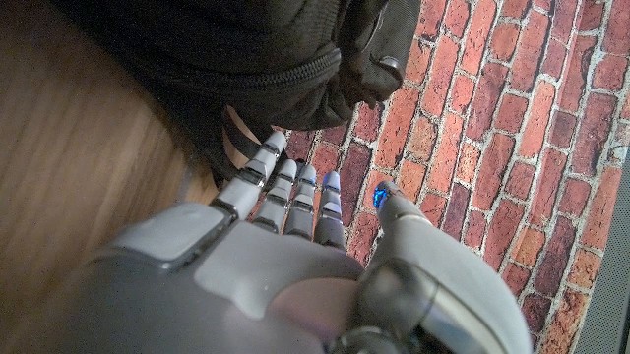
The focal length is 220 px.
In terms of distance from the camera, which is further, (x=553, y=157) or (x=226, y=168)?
(x=553, y=157)

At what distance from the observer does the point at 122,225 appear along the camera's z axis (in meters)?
0.16

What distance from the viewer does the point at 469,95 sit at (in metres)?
0.54

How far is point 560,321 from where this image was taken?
54.3 centimetres

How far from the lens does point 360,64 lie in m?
0.18

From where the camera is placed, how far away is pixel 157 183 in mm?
187

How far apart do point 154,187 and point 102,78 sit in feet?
0.29

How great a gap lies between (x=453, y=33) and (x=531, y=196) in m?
0.41

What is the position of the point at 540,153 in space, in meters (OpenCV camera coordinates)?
(0.547, -0.070, 0.539)

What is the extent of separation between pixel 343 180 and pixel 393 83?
11.53 inches

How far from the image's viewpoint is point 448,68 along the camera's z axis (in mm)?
525

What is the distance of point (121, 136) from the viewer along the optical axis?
0.14 m

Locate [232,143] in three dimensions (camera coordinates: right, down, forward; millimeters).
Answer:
(-110, -49, 279)

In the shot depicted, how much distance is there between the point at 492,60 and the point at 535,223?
1.274ft

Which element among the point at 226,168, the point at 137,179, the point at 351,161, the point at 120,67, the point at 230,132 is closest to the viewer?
the point at 120,67

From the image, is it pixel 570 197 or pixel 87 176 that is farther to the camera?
pixel 570 197

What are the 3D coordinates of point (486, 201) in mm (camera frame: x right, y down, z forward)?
(420, 38, 547)

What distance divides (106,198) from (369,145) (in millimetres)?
464

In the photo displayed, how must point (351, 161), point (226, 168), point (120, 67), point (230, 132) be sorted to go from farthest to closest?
point (351, 161) → point (230, 132) → point (226, 168) → point (120, 67)

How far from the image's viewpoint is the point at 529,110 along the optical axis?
1.763 ft

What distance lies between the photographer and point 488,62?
54.2 centimetres

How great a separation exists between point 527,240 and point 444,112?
361mm

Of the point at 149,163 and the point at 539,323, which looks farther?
the point at 539,323
